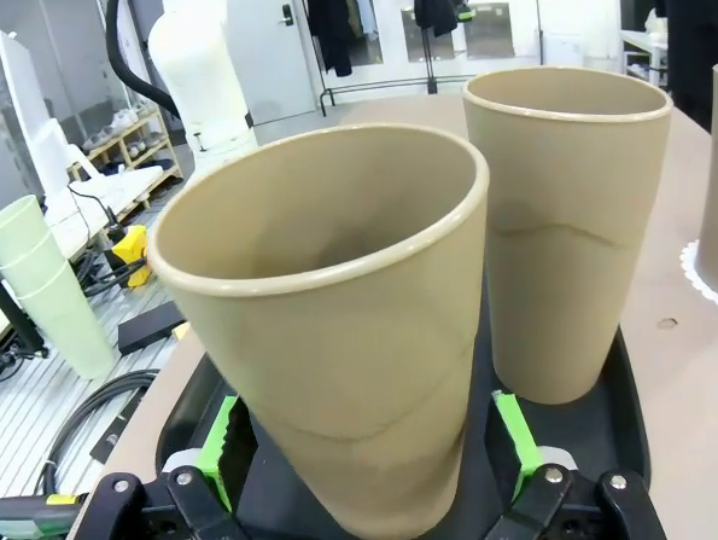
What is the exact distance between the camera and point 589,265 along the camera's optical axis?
0.484 feet

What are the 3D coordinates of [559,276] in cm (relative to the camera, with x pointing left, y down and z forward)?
(-7.6, 0.2, 15.4)

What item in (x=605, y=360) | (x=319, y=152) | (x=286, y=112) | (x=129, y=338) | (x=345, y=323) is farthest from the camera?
(x=286, y=112)

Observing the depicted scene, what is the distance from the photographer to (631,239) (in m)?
0.14

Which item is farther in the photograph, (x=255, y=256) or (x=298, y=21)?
(x=298, y=21)

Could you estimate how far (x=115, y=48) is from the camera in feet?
1.80

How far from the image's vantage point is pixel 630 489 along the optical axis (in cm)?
7.6

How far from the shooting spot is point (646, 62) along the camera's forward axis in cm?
236.7

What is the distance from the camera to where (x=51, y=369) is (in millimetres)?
539

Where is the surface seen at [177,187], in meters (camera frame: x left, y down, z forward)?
(1.385, -0.636, 3.105)

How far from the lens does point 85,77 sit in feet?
8.21

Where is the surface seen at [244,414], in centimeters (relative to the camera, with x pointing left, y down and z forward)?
(3.7, 4.6, 13.1)

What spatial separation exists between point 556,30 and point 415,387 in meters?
4.05

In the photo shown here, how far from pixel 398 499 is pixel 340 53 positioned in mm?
3780

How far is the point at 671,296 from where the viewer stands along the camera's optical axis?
0.837ft

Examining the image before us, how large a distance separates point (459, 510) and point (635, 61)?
3.39 m

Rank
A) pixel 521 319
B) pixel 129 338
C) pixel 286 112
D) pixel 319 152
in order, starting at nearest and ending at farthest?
1. pixel 319 152
2. pixel 521 319
3. pixel 129 338
4. pixel 286 112

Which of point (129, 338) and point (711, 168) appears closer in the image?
point (711, 168)

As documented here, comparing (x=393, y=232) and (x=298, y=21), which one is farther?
(x=298, y=21)

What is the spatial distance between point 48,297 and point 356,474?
1.595 ft

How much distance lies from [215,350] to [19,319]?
50.8 centimetres

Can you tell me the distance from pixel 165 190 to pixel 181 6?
2844mm

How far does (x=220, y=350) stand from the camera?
0.296 feet
